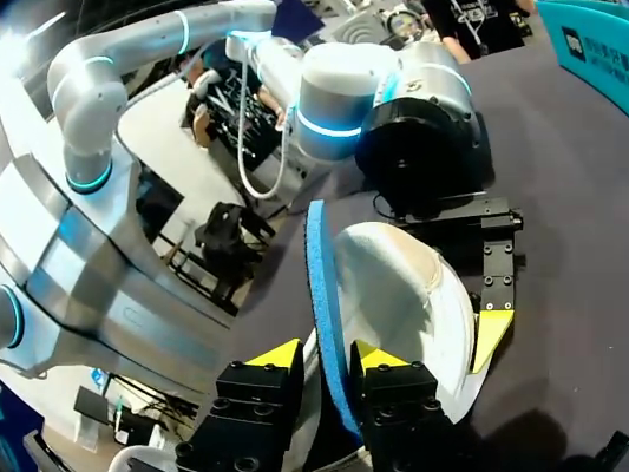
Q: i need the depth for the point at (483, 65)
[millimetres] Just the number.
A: 393
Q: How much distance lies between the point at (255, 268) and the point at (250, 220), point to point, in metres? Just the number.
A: 0.461
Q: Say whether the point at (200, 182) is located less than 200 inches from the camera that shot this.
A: yes
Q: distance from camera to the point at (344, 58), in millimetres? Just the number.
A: 228
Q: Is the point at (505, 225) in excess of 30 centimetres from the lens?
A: no
